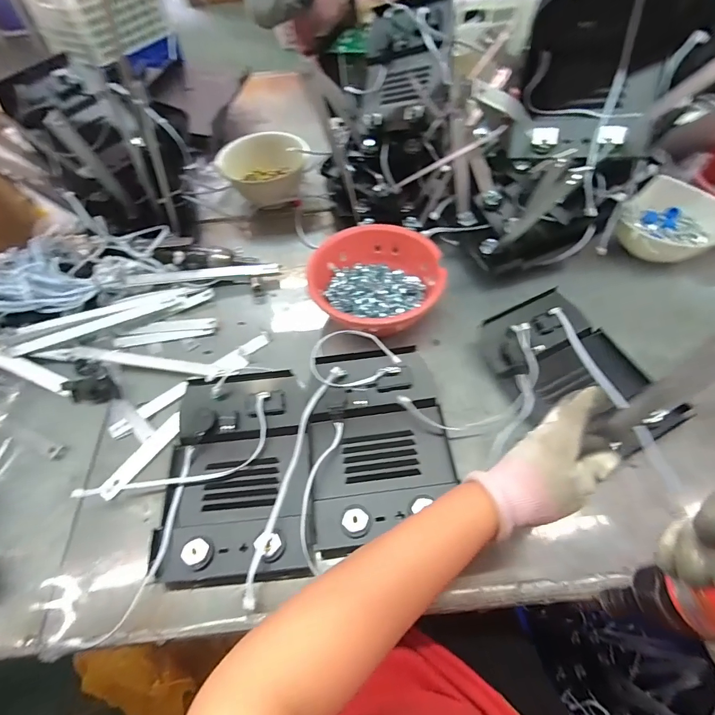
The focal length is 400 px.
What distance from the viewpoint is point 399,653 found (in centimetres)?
44.8

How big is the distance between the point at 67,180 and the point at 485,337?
0.63 meters

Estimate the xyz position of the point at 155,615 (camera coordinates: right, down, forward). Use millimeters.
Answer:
(-189, 242, 374)

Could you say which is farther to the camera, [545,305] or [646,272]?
[646,272]

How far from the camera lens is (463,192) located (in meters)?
0.58

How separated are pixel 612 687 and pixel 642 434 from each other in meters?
0.74

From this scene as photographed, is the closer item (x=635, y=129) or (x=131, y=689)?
(x=635, y=129)

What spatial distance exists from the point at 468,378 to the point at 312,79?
488 mm

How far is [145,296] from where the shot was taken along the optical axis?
0.60 metres

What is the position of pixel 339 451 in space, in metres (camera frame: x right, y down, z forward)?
(-0.020, 0.105, 0.447)

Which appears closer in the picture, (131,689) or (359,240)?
(359,240)

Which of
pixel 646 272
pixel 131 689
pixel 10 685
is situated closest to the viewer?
pixel 646 272

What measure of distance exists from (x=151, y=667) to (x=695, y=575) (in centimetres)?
99.5

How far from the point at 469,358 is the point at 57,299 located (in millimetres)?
557

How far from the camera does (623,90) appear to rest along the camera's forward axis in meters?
0.47

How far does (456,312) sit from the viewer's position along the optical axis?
55.3 centimetres

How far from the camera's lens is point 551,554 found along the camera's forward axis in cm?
38.4

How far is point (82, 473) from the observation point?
17.74 inches

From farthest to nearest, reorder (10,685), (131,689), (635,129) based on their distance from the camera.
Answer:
(10,685) → (131,689) → (635,129)

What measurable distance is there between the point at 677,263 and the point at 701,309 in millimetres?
74

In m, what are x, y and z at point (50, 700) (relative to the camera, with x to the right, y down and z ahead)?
(-0.772, 0.861, 1.004)

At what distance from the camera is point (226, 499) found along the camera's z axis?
42.8 centimetres

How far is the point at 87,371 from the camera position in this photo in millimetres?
512
